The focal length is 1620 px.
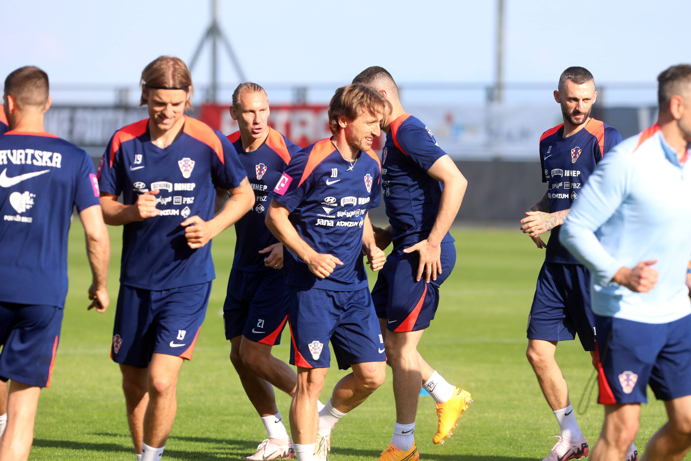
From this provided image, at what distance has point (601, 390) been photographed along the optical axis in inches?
298

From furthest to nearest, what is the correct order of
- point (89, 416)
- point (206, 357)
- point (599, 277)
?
point (206, 357)
point (89, 416)
point (599, 277)

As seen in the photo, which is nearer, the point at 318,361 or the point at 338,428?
the point at 318,361

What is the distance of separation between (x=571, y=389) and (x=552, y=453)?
5273 millimetres

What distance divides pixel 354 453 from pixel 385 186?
1.90 m

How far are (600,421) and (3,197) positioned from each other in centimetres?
698

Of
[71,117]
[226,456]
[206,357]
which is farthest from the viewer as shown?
[71,117]

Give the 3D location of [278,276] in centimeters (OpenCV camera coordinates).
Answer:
(-48, 33, 1166)

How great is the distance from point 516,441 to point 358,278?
2.76m

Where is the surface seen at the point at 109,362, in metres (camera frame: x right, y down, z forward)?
(-2.73, 1.52, 18.75)

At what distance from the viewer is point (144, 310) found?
9.26 m

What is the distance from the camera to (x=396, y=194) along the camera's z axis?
11.4m

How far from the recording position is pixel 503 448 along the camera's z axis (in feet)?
38.4

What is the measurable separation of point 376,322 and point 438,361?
9285 mm

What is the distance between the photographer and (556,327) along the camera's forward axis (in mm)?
11141

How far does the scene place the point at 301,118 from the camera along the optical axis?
219ft

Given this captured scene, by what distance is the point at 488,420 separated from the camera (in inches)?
538

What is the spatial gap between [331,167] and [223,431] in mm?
3900

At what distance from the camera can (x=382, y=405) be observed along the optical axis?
50.0 ft

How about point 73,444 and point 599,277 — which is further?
point 73,444

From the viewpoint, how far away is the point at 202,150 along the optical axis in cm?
929

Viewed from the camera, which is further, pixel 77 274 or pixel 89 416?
pixel 77 274

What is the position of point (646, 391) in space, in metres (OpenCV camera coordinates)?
(1.39, 0.75, 7.51)
